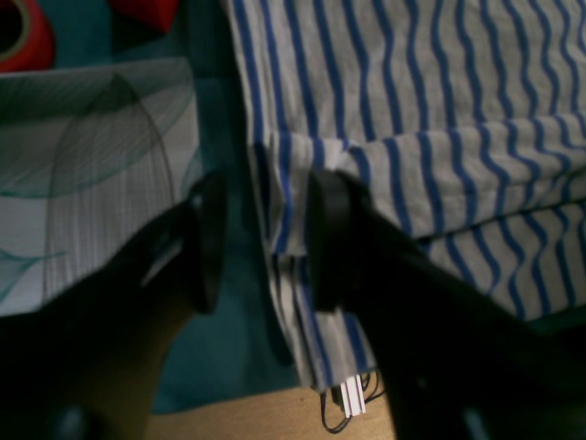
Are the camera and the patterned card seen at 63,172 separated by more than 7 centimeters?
yes
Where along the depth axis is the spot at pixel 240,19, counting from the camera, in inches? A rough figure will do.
about 7 inches
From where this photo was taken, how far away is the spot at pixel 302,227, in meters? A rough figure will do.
about 0.17 meters
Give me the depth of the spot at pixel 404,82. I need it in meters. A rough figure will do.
about 0.20 meters
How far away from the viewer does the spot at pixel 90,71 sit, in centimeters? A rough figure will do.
about 15 centimeters
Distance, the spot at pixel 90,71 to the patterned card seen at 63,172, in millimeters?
about 51 millimeters
